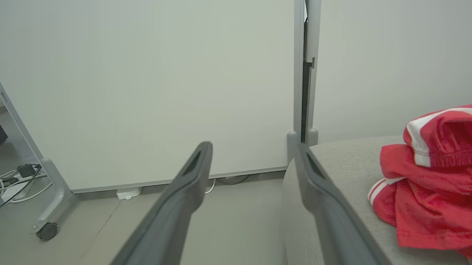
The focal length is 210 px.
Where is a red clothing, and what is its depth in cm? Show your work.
Location: (450, 195)
Edges: (448, 109), (448, 249)
Apparent size = 249 - 109 = 140 px
Actual size ≈ 14.7 cm
Distance = focal length × actual size / apparent size = 210 × 14.7 / 140 = 22.1 cm
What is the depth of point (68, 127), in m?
0.715
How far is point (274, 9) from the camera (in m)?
0.598
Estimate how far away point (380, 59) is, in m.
0.678
